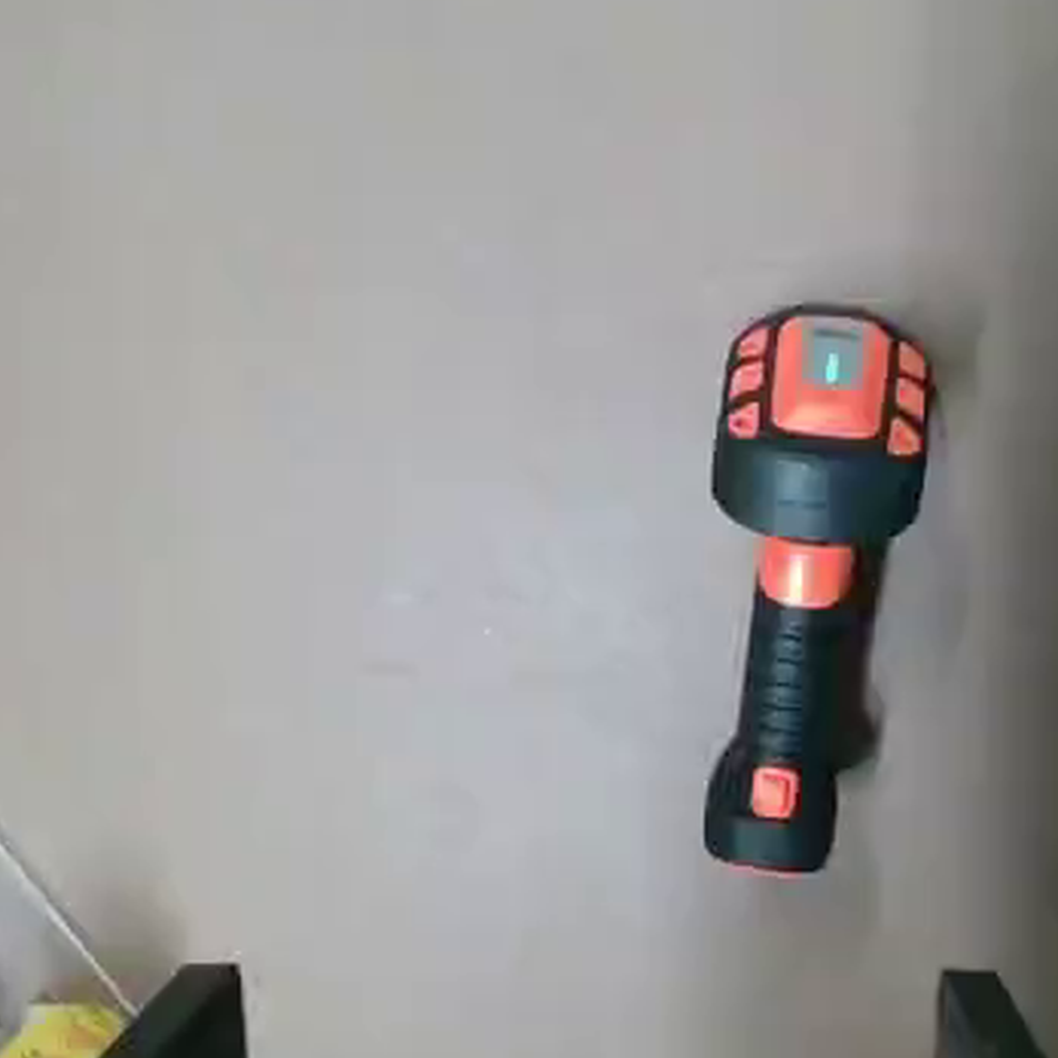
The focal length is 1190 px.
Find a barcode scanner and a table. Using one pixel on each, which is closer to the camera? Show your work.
Barcode scanner: pixel (809, 571), depth: about 39.7 cm
Table: pixel (233, 254), depth: about 46.7 cm
Depths: 39.7 < 46.7
Closer to the camera: barcode scanner
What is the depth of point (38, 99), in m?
0.462
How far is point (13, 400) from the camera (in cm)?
49.6
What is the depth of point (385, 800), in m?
0.521
